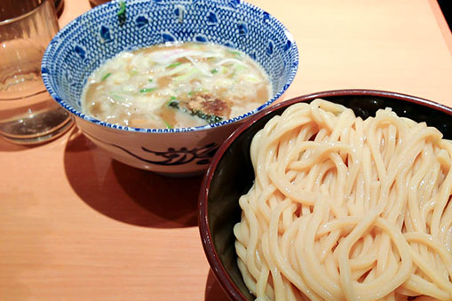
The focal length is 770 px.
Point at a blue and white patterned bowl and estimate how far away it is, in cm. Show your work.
Pixel: (161, 29)
Opposite edges: (47, 90), (292, 40)
Size in the image = sqrt((292 - 47)^2 + (90 - 40)^2) = 250 px
Real size: about 15.2 cm
Depth = focal length * real size / size in the image = 770 * 15.2 / 250 = 46.8 cm
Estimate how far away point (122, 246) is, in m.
0.41
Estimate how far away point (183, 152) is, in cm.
40.1
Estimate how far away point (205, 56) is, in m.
0.49
